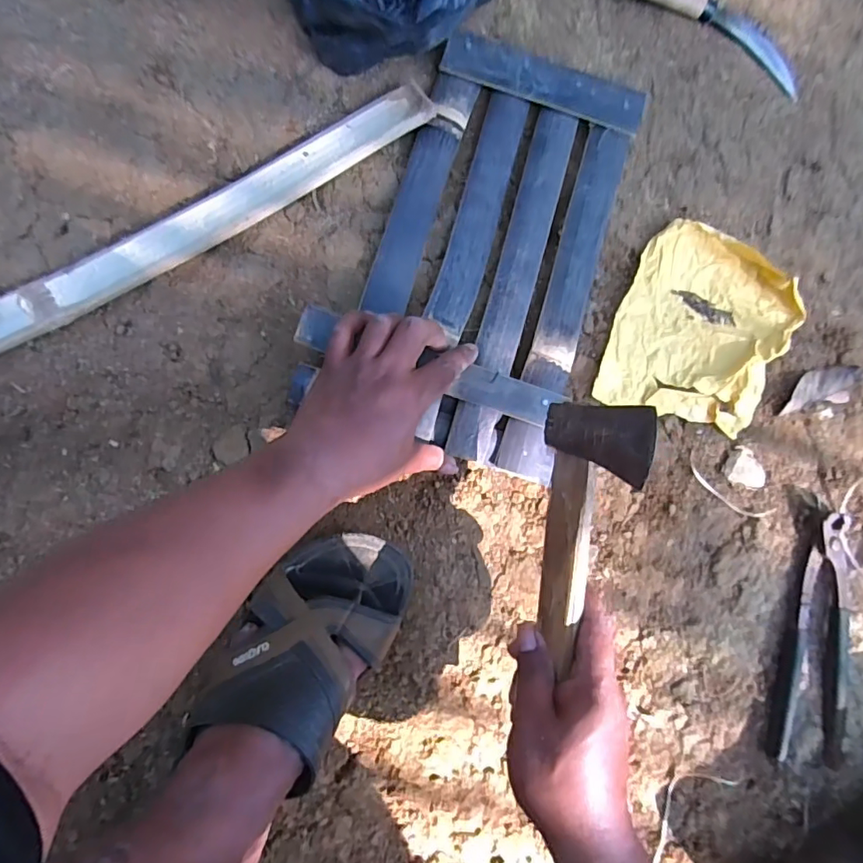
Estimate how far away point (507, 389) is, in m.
0.421
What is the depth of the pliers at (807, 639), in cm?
45.7
